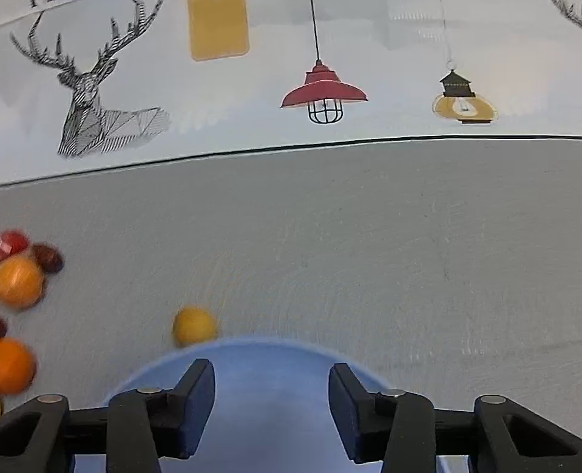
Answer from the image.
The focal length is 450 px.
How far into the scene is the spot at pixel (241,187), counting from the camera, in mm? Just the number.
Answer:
365
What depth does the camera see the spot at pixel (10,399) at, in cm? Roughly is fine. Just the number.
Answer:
25
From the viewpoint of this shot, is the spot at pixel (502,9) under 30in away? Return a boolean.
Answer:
true
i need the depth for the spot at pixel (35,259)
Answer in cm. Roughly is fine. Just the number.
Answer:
31
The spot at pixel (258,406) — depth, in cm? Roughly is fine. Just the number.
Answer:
24
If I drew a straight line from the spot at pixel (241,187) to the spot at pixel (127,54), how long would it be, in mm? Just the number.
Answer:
227
